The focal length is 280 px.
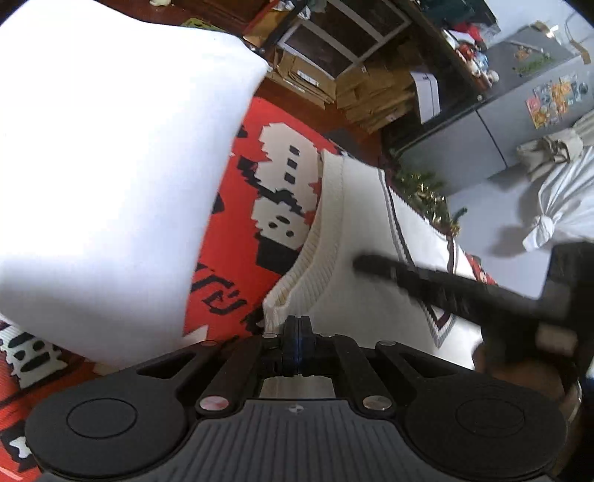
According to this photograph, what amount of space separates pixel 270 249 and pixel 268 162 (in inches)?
2.94

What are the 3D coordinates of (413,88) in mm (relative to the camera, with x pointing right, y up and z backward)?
(599, 879, -1133)

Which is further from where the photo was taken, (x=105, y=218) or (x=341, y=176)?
(x=341, y=176)

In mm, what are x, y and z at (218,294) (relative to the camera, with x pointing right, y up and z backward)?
(-45, -20, -154)

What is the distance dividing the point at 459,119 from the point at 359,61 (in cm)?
66.3

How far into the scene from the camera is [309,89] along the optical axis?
1212 millimetres

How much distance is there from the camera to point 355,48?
4.005 feet

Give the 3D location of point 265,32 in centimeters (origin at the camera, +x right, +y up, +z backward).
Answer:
(-15.7, 113.4, -103.0)

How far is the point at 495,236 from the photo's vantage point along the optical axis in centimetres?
133.2

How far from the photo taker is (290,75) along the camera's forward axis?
1157 millimetres

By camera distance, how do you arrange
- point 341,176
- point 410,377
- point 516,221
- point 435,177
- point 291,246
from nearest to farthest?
point 410,377
point 291,246
point 341,176
point 516,221
point 435,177

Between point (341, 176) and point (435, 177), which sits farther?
point (435, 177)

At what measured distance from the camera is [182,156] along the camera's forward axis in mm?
128

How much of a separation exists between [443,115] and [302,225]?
1.47 metres

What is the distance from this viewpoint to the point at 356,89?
1.30 metres

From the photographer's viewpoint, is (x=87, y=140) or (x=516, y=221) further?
(x=516, y=221)

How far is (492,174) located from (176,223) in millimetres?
1859

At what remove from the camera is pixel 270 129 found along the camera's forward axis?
225mm

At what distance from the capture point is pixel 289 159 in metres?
0.23

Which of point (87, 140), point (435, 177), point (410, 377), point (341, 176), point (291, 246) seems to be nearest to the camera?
point (410, 377)

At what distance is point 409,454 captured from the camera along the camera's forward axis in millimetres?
42

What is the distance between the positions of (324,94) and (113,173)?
4.758 feet

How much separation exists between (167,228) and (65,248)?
49 millimetres
